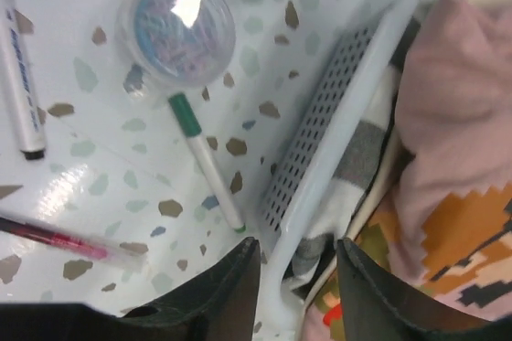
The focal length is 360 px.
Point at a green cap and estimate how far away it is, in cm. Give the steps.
Pixel: (179, 103)
Edges: (175, 94), (194, 135)
Size in the image = √((194 - 175)² + (135 - 94)²) = 45 px
Physical size ≈ 3.1 cm
Distance from the camera = focal length · physical size / size in the image = 360 · 3.1 / 45 = 24.8 cm
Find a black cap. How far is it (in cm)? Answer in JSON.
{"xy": [31, 155], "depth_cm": 21.2}
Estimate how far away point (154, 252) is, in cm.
28.2
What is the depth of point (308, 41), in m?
0.293
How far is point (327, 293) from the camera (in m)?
0.227
